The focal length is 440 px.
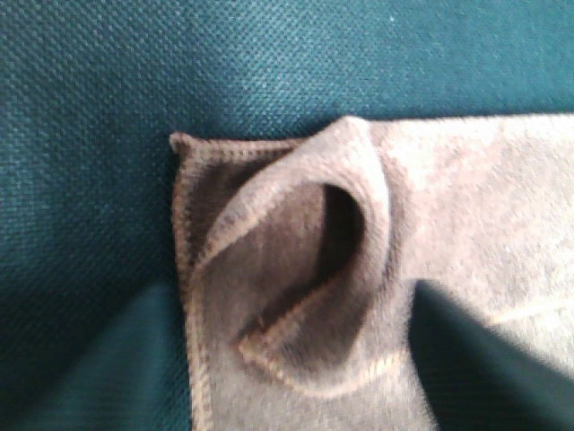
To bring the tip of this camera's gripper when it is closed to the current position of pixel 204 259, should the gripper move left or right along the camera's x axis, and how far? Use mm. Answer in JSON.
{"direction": "left", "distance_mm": 21}

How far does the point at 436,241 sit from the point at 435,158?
1.09 inches

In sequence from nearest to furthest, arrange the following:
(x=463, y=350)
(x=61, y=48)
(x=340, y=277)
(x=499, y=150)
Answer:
(x=463, y=350) < (x=61, y=48) < (x=340, y=277) < (x=499, y=150)

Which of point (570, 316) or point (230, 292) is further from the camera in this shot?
point (570, 316)

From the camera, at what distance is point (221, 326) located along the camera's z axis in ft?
0.39

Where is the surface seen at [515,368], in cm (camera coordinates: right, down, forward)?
(3.9, 3.0, 7.7)

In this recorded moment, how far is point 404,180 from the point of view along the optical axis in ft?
0.46

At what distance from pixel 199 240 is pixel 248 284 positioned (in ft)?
0.06

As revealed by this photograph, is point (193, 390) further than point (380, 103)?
No

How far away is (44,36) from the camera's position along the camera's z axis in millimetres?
102

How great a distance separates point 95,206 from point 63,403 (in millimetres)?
53

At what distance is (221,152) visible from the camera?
0.383 ft

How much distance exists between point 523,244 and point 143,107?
5.59 inches

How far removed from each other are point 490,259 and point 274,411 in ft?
0.30

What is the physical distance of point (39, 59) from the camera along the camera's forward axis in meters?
0.10

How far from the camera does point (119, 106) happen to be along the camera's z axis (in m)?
0.11

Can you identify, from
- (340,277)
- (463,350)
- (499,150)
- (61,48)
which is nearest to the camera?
(463,350)

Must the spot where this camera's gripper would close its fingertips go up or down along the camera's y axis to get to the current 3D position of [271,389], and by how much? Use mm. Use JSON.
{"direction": "down", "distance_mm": 23}

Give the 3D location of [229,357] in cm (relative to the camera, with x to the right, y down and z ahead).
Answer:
(-1.5, 4.4, 12.0)

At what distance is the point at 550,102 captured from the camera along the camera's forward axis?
0.17 meters

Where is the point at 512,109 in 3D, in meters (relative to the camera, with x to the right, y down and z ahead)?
(0.084, -0.032, 0.165)

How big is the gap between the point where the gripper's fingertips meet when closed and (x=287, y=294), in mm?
6

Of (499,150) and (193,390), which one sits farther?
(499,150)

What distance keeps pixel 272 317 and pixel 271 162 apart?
4.3 cm

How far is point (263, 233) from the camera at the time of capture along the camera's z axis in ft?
0.40

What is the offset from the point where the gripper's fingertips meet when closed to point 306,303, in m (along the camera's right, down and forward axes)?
(0.006, -0.001, 0.005)

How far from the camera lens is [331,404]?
0.440 ft
